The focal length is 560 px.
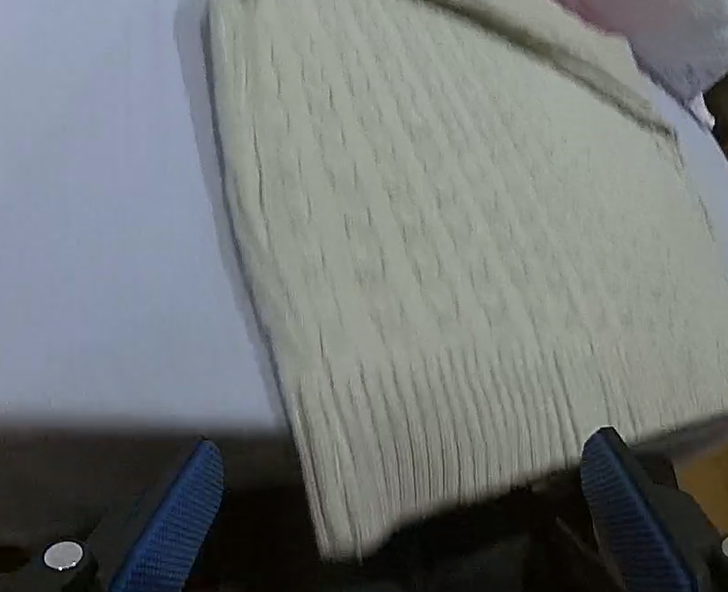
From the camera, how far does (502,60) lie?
1.159 ft

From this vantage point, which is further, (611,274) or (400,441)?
(611,274)

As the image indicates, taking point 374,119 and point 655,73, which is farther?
point 655,73

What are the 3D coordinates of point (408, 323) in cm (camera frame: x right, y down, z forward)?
(1.5, 0.9, 19.0)

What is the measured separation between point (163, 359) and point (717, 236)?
20.90 inches

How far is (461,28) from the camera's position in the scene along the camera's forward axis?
34.1cm

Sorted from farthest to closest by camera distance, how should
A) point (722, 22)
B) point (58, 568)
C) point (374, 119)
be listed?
1. point (722, 22)
2. point (374, 119)
3. point (58, 568)

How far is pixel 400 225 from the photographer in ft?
0.695

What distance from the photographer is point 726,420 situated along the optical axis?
331 millimetres

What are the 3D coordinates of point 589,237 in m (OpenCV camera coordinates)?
(0.128, -0.034, 0.297)

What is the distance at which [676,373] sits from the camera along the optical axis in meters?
0.282

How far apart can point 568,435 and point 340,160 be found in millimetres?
141

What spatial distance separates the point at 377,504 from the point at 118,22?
0.643 ft

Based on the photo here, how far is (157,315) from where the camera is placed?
14.4cm

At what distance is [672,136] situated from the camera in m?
0.498

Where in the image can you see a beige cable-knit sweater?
(461, 212)

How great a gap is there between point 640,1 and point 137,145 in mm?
597

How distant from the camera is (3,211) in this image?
5.10 inches
